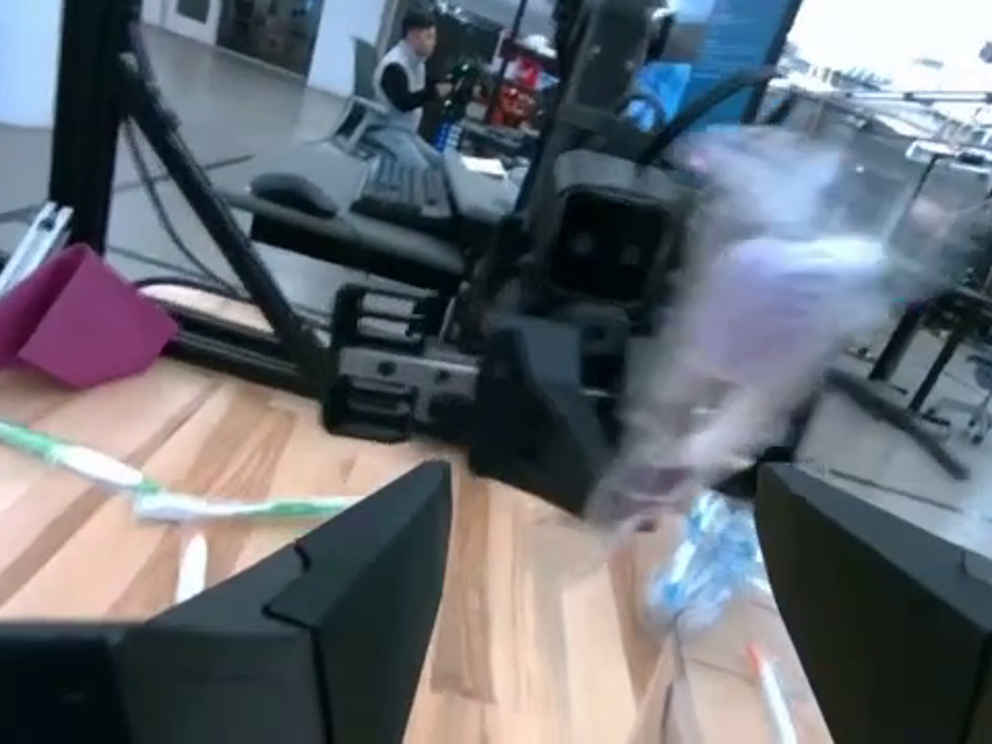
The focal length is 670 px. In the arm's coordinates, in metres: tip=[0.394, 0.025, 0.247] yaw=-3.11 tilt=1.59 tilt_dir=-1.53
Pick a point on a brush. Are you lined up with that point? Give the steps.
Brush: pixel (759, 339)
Where the gripper would land if lowered straight down: below the image
Gap right in the image ≈ 0.015 m
Gap up in the image ≈ 0.007 m
Image right, in the arm's axes = (cos(yaw), sin(yaw)) = (cos(-3.11), sin(-3.11)) = (-1.000, -0.032)
Image up, in the arm's axes = (-sin(yaw), cos(yaw)) = (0.032, -1.000)
Move = gap right · image right + gap up · image up = 0.015 · (-1.000, -0.032) + 0.007 · (0.032, -1.000) = (-0.015, -0.007) m
New position = tip + move = (0.394, 0.025) + (-0.015, -0.007) = (0.379, 0.018) m
Length of the move = √((-0.015)² + (-0.007)²) = 0.017 m
Lined up (within 0.02 m)? 0.017 < 0.02, so yes
